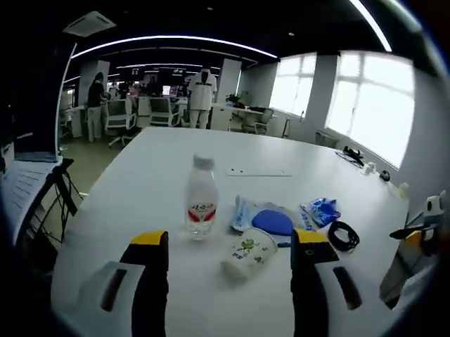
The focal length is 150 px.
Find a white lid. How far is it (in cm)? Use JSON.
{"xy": [202, 163], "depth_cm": 19.7}
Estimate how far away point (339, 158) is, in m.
1.101
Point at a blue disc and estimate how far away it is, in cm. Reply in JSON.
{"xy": [275, 222], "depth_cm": 32.6}
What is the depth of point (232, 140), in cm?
87.8
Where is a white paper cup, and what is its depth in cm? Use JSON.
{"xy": [250, 252], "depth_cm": 20.0}
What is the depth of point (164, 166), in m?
0.495
